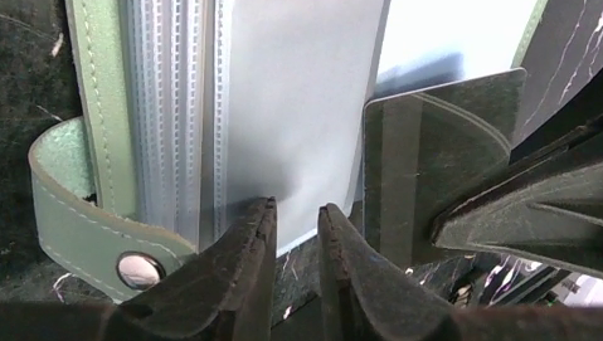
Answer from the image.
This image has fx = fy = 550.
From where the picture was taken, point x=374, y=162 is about 17.4 centimeters away.
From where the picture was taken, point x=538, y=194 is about 19.3 centimeters away.
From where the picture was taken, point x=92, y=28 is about 10.7 centimeters away.
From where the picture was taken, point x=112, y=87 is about 11.7 centimeters away.
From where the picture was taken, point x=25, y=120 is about 11.2 centimeters away.
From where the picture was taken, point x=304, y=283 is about 22.6 centimeters away.
